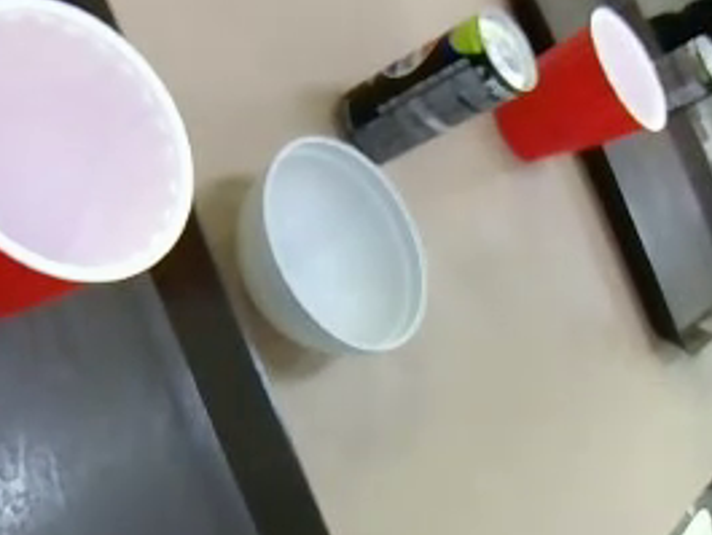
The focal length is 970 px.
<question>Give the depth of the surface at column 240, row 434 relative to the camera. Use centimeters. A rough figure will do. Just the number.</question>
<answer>44</answer>
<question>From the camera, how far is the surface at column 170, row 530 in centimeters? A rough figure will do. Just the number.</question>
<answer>43</answer>
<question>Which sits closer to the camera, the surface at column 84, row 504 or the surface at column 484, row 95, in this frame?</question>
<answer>surface at column 84, row 504</answer>
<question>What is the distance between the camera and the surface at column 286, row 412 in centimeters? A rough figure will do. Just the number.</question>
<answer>49</answer>
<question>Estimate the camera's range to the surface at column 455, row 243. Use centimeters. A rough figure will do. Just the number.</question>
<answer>66</answer>
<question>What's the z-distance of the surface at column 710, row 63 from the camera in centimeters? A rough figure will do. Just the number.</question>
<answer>86</answer>
